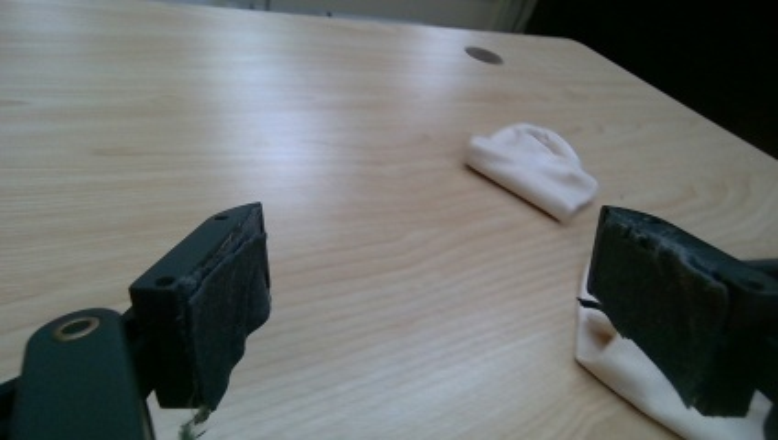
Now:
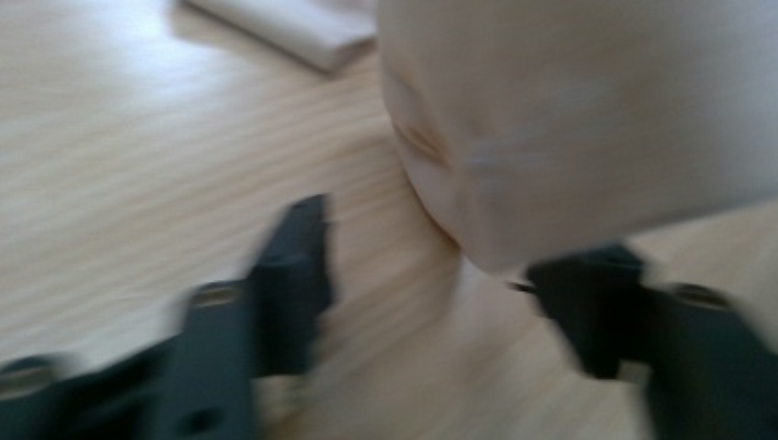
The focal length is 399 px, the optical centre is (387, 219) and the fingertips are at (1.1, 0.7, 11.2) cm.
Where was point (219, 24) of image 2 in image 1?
[491, 184]
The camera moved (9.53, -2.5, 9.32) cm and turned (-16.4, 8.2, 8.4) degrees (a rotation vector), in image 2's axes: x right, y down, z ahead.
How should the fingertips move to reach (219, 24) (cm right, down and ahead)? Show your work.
Match in image 1: (491, 184)
Lens distortion: small
Without the rotation = (491, 184) rotated by (16.4, -8.2, -8.4) degrees = (422, 54)
Parallax in x = 422 - 219 = 203 px
Pixels from centre = 422 - 387 = 35 px
Depth = (focal length * move right - pixels from centre * move ahead) / parallax = (399 * 9.53 - 35 * 9.32) / 203 = (3802.47 - 326.2) / 203 = 3476.27 / 203 = 17.1 cm
Right of the camera = (x - centre x) * depth / focal length = (219 - 387) * 17.1 / 399 = -7.2 cm
Down from the camera = (y - centre y) * depth / focal length = (24 - 219) * 17.1 / 399 = -8.4 cm
Offset = (right, down, depth) - fingertips = (-7.2, -8.4, 17.1) - (1.1, 0.7, 11.2) = (-8.3, -9.1, 5.9) cm
Between the fingers? no
